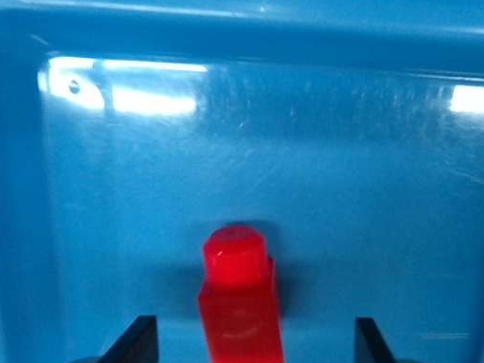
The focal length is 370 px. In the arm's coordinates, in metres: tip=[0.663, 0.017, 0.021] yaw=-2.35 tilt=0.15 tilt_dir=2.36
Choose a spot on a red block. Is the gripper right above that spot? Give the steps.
Red block: at (242, 302)
Going straight down, the gripper lands at: (255, 341)
Offset right in the image ≈ -0.004 m
Offset up in the image ≈ 0.025 m
Image right, in the arm's axes = (cos(yaw), sin(yaw)) = (cos(-2.35), sin(-2.35)) = (-0.703, -0.711)
Image up, in the arm's axes = (-sin(yaw), cos(yaw)) = (0.711, -0.703)
Move = offset right * image right + offset up * image up = -0.004 * (-0.703, -0.711) + 0.025 * (0.711, -0.703) = (0.021, -0.015) m
Target = tip + move = (0.663, 0.017) + (0.021, -0.015) = (0.684, 0.002) m
Length of the move = sqrt(0.021^2 + (-0.015)^2) = 0.026 m
Lined up (within 0.02 m)? 0.026 >= 0.02, so no
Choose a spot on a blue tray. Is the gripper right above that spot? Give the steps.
Blue tray: at (399, 209)
Going straight down, the gripper lands at: (255, 341)
Offset right in the image ≈ 0.067 m
Offset up in the image ≈ 0.055 m
Image right, in the arm's axes = (cos(yaw), sin(yaw)) = (cos(-2.35), sin(-2.35)) = (-0.703, -0.711)
Image up, in the arm's axes = (-sin(yaw), cos(yaw)) = (0.711, -0.703)
Move = offset right * image right + offset up * image up = 0.067 * (-0.703, -0.711) + 0.055 * (0.711, -0.703) = (-0.008, -0.086) m
Target = tip + move = (0.663, 0.017) + (-0.008, -0.086) = (0.655, -0.069) m
Length of the move = sqrt((-0.008)^2 + (-0.086)^2) = 0.086 m
Lined up (within 0.02 m)? 0.086 >= 0.02, so no
